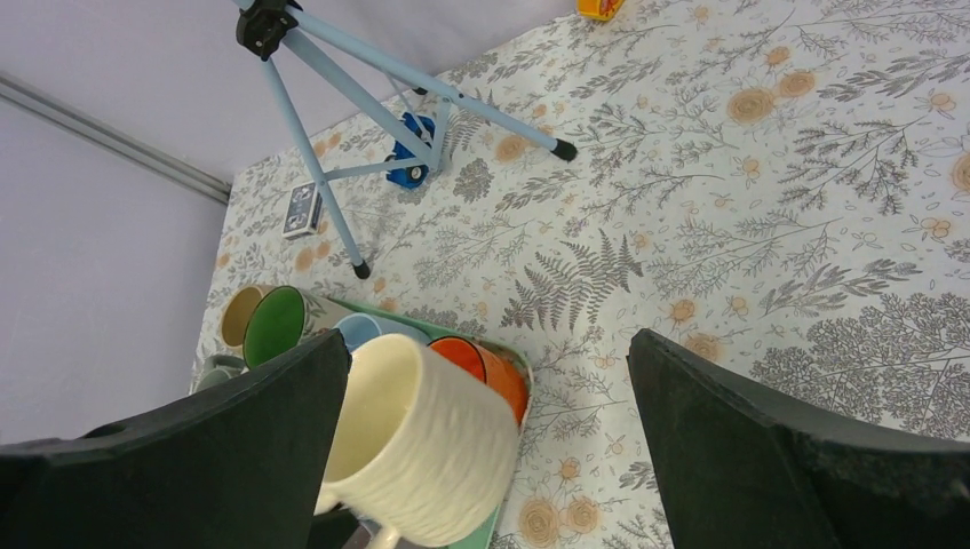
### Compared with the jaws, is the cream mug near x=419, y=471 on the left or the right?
left

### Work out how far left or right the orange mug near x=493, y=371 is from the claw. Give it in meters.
right: 0.004

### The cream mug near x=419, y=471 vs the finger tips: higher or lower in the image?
lower

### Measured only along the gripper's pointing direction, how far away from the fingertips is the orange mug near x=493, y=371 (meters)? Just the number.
0.131

